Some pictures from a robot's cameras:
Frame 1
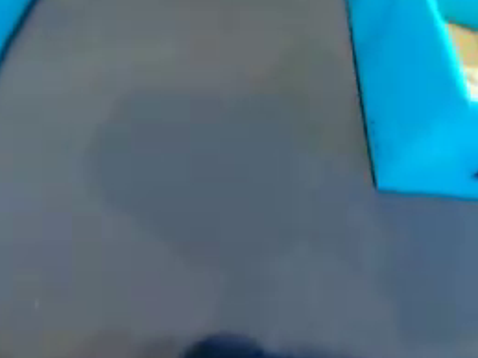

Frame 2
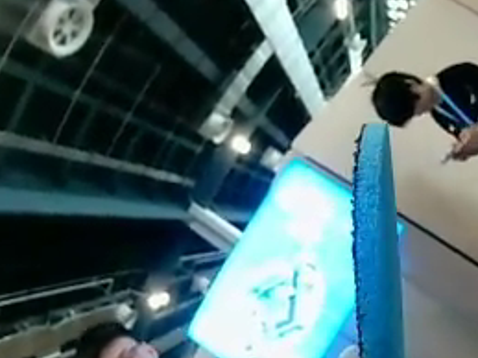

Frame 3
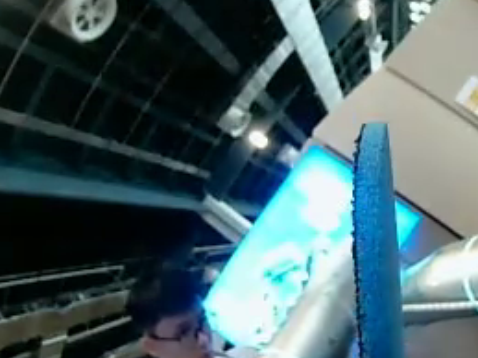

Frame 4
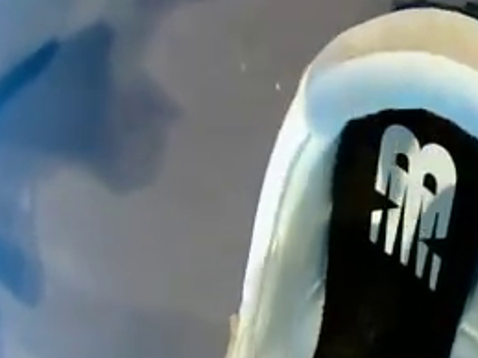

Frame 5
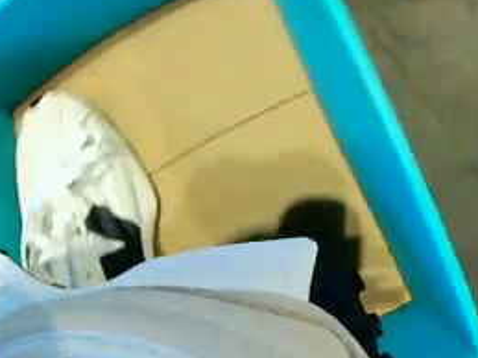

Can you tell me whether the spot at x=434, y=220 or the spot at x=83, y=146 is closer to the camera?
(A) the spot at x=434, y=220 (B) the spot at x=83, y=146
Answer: (A)
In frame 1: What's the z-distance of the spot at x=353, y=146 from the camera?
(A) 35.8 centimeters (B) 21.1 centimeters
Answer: (A)
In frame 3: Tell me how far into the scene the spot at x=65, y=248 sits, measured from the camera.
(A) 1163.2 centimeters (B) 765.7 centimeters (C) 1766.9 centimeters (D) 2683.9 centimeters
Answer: (B)
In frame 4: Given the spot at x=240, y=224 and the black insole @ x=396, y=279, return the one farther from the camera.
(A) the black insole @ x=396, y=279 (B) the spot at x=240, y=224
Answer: (B)
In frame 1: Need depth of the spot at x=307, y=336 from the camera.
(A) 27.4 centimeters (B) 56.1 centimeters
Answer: (A)
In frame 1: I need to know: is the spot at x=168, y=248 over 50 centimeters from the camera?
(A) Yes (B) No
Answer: (B)
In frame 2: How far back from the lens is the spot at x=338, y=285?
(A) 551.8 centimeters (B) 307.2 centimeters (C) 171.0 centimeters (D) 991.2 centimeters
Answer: (C)
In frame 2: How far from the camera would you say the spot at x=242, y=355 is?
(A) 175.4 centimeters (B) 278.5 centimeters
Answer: (A)
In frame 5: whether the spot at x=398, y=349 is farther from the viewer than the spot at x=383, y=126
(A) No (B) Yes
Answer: (B)
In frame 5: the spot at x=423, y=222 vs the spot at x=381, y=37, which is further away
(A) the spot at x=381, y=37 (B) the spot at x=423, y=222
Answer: (A)
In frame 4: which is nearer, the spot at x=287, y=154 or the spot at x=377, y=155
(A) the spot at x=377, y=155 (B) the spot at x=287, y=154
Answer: (B)
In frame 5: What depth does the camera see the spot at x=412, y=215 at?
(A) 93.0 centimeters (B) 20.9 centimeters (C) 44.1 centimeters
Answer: (B)
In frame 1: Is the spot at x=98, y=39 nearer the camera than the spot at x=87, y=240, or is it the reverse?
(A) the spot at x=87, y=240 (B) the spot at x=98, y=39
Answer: (A)
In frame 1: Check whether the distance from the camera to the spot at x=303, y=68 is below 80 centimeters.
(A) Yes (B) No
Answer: (A)
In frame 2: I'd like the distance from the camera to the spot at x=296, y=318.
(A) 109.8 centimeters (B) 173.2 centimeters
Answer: (B)
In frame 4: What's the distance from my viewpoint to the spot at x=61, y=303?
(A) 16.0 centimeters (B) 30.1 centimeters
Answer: (B)
